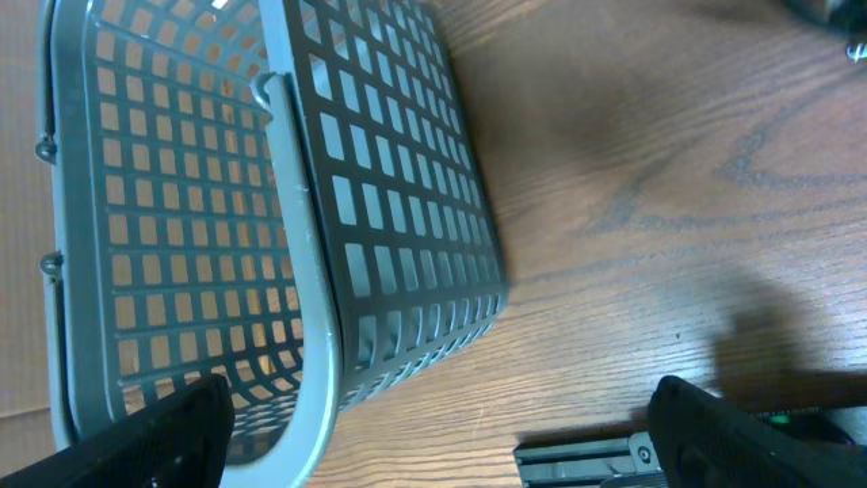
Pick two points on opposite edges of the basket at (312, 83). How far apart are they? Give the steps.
Real size ≈ 31.3 cm
Edge pixels: (57, 242), (496, 242)
Apparent size = 496 - 57 = 439 px
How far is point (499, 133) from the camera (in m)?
0.43
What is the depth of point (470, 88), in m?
0.45
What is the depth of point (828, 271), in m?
0.29
